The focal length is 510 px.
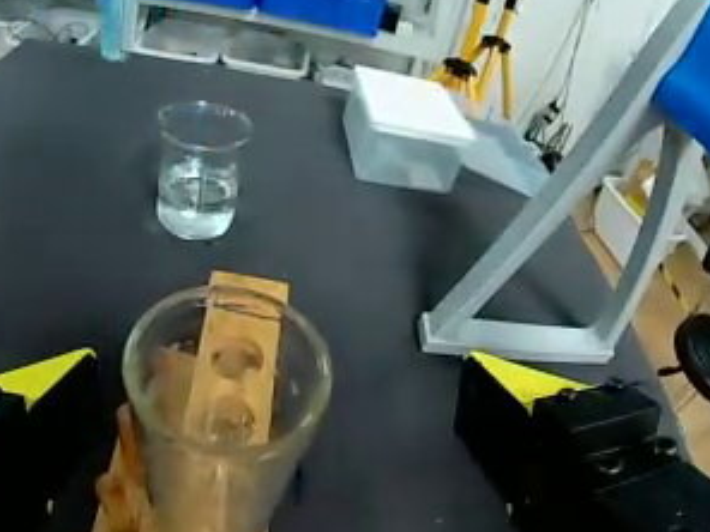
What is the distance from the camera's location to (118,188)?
37.0 cm

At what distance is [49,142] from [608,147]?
1.430 feet

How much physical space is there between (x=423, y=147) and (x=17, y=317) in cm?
36.0

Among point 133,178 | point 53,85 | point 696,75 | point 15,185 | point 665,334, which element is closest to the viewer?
point 696,75

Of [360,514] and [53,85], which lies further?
[53,85]

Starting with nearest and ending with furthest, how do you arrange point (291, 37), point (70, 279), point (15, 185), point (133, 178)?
point (70, 279), point (15, 185), point (133, 178), point (291, 37)

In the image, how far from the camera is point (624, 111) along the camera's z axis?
22.6cm

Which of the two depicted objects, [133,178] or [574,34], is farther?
[574,34]

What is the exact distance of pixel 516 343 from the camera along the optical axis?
13.67 inches

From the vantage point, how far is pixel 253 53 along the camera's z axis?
1.88 metres

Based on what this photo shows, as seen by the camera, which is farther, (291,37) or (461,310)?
(291,37)

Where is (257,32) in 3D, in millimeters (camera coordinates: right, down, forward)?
(-386, -954, 1887)

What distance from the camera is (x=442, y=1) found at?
1.89m

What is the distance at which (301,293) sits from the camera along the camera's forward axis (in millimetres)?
348

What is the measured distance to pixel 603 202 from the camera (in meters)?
2.06

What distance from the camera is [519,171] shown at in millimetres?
511

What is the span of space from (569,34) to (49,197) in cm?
250.6

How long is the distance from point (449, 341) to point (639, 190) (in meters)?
1.97

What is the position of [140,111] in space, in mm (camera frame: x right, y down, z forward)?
(-217, -154, 463)

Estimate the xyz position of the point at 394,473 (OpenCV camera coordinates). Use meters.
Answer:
(0.025, 0.116, 0.265)

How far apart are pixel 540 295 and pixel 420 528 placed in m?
0.24

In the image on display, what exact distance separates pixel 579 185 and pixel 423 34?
1.74 meters

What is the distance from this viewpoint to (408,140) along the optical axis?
0.45 metres
